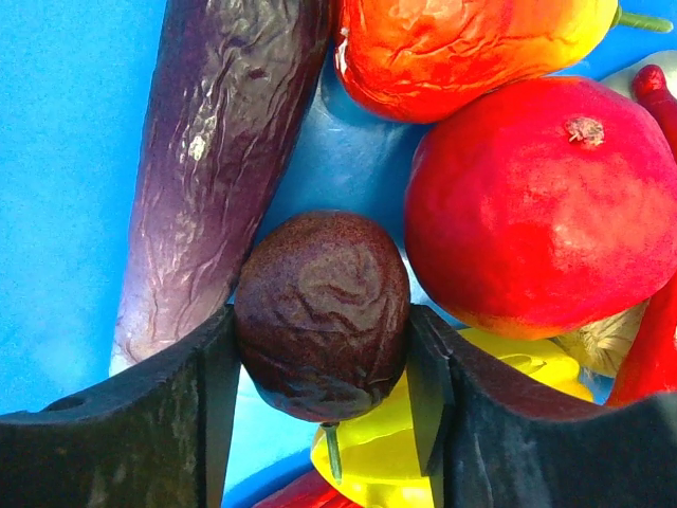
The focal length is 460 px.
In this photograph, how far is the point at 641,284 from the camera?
108mm

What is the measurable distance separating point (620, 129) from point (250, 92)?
87 mm

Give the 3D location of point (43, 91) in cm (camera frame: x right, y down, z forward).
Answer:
(-8.1, -4.5, 12.7)

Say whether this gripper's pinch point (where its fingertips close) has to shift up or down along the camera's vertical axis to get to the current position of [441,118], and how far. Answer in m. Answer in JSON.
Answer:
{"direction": "up", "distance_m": 0.055}

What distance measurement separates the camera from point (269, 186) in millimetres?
129

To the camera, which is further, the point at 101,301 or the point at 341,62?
the point at 101,301

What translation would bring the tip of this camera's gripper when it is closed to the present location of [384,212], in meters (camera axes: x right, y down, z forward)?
(0.020, -0.034, 0.014)

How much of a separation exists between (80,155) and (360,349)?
0.098 meters

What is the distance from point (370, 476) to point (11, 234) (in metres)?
0.133

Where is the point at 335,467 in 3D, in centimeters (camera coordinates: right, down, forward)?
(-0.1, 6.8, 14.5)

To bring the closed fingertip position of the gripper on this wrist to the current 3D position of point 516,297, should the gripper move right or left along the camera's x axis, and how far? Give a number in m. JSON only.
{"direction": "right", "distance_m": 0.047}

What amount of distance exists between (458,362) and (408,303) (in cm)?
3.9

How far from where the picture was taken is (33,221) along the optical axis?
0.139 meters

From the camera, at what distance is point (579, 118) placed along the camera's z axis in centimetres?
10.0

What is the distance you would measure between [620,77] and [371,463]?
0.490 feet

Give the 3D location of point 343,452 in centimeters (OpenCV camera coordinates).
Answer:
(0.2, 6.4, 14.7)

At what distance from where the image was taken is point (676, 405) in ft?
0.107

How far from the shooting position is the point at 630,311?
0.141 meters

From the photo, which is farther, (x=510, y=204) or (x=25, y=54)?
(x=25, y=54)

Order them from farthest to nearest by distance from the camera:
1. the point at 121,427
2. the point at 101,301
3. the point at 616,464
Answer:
the point at 101,301 > the point at 121,427 > the point at 616,464

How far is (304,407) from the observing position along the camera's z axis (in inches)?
4.94

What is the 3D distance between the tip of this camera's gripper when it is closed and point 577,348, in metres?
0.084

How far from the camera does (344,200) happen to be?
160mm

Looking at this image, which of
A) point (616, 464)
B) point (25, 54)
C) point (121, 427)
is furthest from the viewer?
point (25, 54)

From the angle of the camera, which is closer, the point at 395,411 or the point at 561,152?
the point at 561,152

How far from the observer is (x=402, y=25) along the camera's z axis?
0.101 m

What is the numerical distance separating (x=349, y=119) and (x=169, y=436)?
10.8cm
